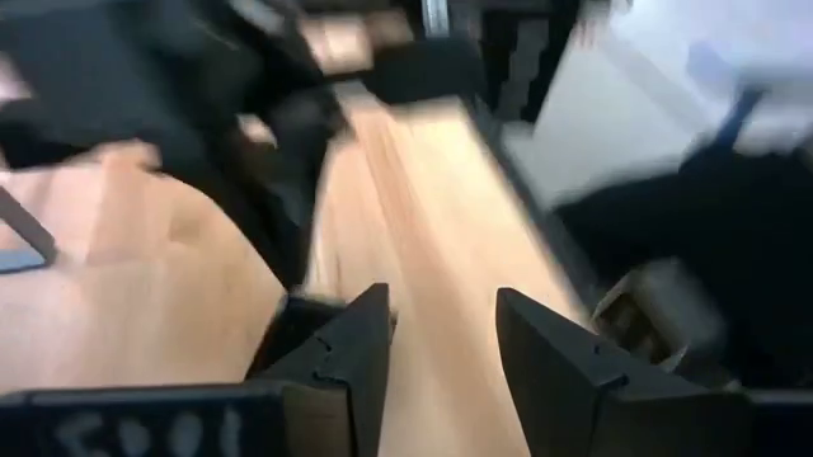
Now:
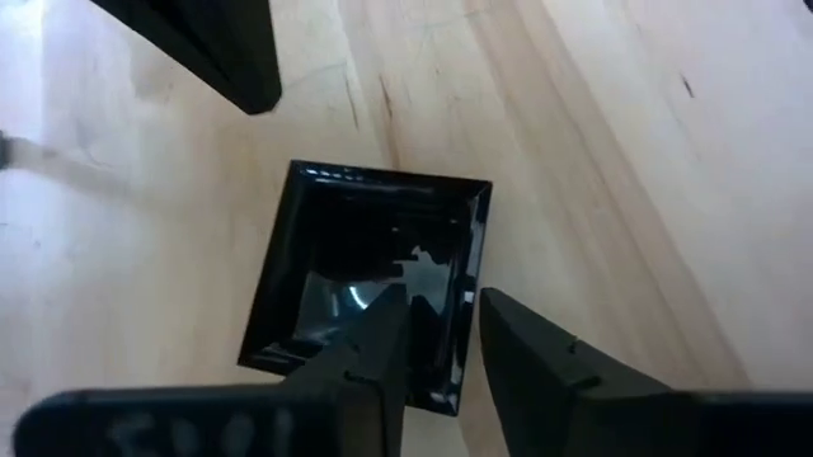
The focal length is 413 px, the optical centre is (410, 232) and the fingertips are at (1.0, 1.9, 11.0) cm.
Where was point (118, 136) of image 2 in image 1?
[148, 262]
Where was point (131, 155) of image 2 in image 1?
[156, 277]
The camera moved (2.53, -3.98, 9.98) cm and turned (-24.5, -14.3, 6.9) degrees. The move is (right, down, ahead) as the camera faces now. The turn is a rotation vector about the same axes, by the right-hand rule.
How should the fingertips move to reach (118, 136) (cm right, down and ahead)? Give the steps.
Same point in image 1: (148, 262)
Lens distortion: small
With the camera's turn undone = (148, 262) rotated by (24.5, 14.3, -6.9) degrees = (262, 110)
Disparity in x = 262 - 118 = 144 px
Pixels from centre = 262 - 410 = -148 px
Depth = (focal length * move right - pixels from centre * move ahead) / disparity = (413 * 2.53 - (-148) * 9.98) / 144 = (1044.89 - (-1477.04)) / 144 = 2521.93 / 144 = 17.5 cm
Right of the camera = (x - centre x) * depth / focal length = (118 - 410) * 17.5 / 413 = -12.4 cm
Down from the camera = (y - centre y) * depth / focal length = (136 - 232) * 17.5 / 413 = -4.1 cm
Offset = (right, down, depth) - fingertips = (-12.4, -4.1, 17.5) - (1.0, 1.9, 11.0) = (-13.4, -6.0, 6.5) cm
Between the fingers? no
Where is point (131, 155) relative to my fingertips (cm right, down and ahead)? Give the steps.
Same point in image 1: (156, 277)
Lens distortion: small
With the camera's turn undone = (156, 277) rotated by (24.5, 14.3, -6.9) degrees = (273, 123)
Disparity in x = 273 - 131 = 142 px
Pixels from centre = 273 - 410 = -137 px
Depth = (focal length * move right - pixels from centre * move ahead) / disparity = (413 * 2.53 - (-137) * 9.98) / 142 = (1044.89 - (-1367.26)) / 142 = 2412.15 / 142 = 17.0 cm
Right of the camera = (x - centre x) * depth / focal length = (131 - 410) * 17.0 / 413 = -11.5 cm
Down from the camera = (y - centre y) * depth / focal length = (155 - 232) * 17.0 / 413 = -3.2 cm
Offset = (right, down, depth) - fingertips = (-11.5, -3.2, 17.0) - (1.0, 1.9, 11.0) = (-12.5, -5.1, 6.0) cm
Between the fingers? no
